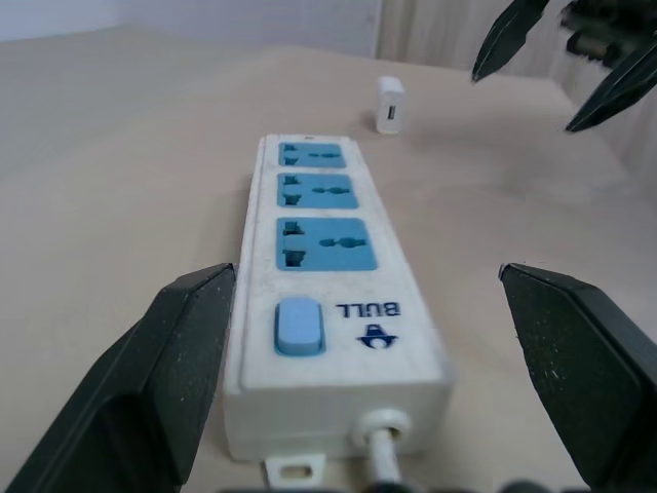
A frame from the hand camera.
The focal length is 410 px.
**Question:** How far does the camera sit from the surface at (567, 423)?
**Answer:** About 0.075 m.

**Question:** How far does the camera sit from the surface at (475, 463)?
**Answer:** About 0.112 m.

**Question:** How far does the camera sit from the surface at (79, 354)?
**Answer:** About 0.131 m.

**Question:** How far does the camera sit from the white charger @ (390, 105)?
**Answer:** About 0.321 m.

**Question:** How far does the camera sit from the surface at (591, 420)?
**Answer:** About 0.068 m.

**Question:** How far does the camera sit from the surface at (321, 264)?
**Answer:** About 0.134 m.

